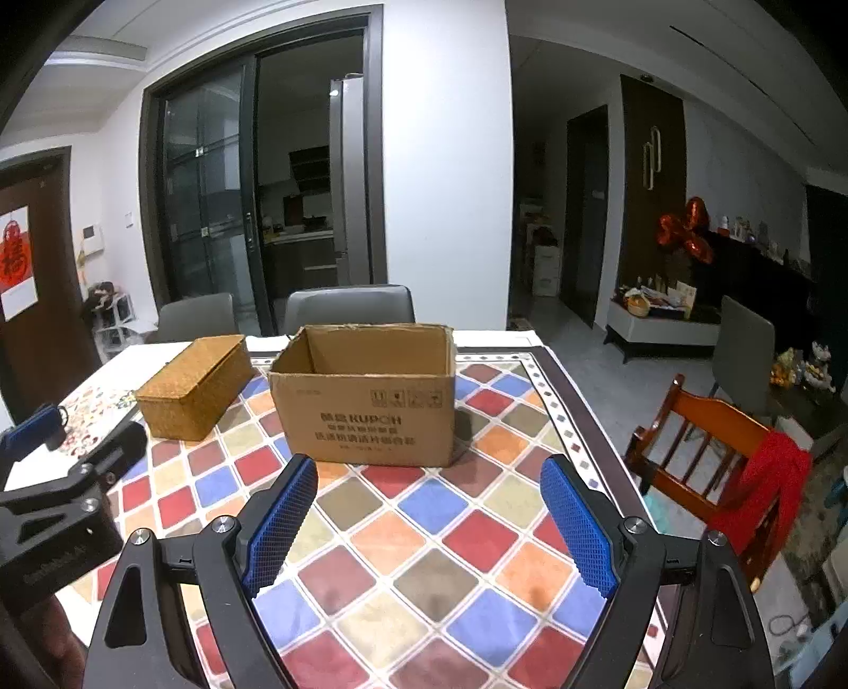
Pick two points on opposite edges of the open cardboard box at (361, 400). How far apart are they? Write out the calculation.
Actual span ≈ 20.7 cm
Edges: (361, 324), (361, 464)
Apparent span = 464 - 324 = 140 px
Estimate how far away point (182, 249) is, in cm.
150.5
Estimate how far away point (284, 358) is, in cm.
42.0
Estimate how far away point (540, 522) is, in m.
0.343
